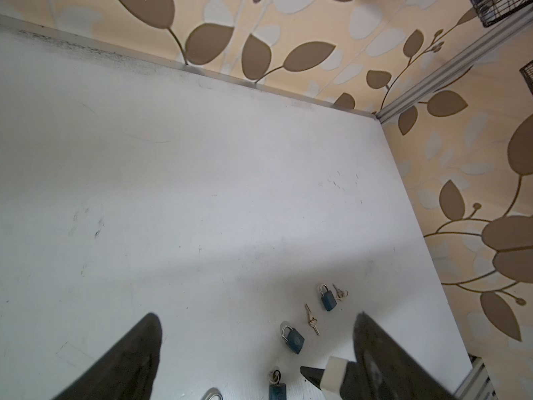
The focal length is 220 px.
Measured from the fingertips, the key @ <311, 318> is 33 centimeters away.
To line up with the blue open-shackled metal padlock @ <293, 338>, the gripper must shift right.
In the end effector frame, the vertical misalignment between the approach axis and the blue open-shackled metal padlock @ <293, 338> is 25 centimeters down.
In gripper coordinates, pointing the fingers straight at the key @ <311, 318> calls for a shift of 9 centimeters right and 25 centimeters down.
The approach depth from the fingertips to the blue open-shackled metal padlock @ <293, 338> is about 16 centimeters.
